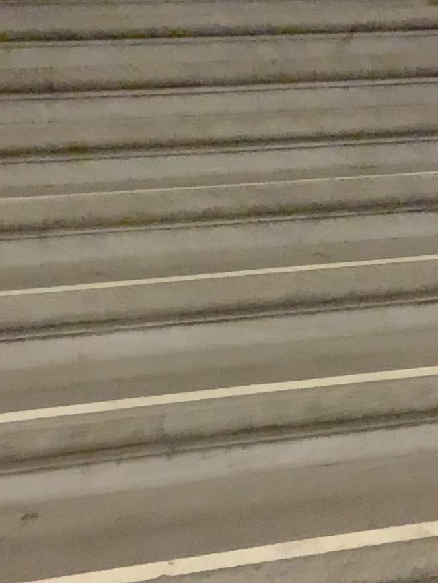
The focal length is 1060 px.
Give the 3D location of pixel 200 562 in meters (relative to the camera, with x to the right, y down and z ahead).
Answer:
(-0.03, 0.39, 1.55)

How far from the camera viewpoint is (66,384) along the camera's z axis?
1956mm

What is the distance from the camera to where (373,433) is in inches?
74.8

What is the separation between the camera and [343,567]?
5.12 ft

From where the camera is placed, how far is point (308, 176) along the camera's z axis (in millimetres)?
2600

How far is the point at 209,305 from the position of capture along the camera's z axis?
215cm

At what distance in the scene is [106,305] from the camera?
7.05ft

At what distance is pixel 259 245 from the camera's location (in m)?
2.34

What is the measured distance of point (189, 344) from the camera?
6.74ft

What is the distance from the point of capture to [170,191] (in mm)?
2496
